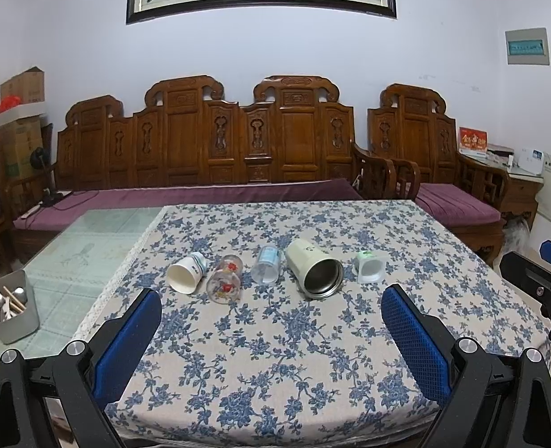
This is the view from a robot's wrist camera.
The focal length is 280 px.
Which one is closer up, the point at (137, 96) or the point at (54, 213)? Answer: the point at (54, 213)
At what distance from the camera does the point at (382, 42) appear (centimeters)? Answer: about 141 cm
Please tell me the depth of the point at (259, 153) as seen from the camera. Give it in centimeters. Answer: about 161 cm
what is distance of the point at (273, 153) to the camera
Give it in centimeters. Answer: about 161 cm
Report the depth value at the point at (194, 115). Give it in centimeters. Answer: about 155 cm
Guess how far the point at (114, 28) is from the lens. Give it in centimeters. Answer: about 129 cm
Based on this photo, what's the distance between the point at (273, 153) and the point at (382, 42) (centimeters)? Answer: about 107 cm
